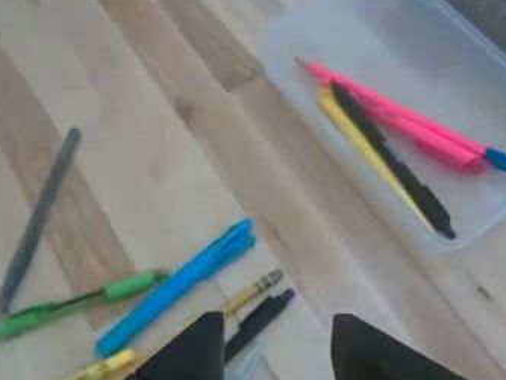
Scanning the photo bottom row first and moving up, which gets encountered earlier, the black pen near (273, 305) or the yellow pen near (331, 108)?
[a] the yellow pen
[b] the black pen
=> b
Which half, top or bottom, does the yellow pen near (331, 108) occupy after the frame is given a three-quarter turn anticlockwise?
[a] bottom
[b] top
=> a
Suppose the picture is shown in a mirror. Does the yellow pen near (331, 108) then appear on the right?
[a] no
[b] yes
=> a
